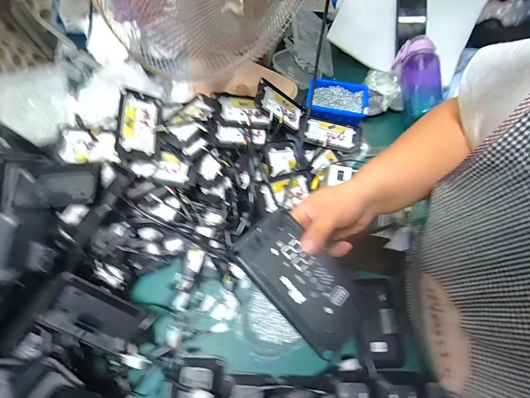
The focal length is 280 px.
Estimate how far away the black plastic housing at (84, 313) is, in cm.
51.4
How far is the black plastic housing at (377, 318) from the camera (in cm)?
54.7
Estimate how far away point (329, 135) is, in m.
0.70
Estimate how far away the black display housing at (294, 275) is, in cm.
31.6
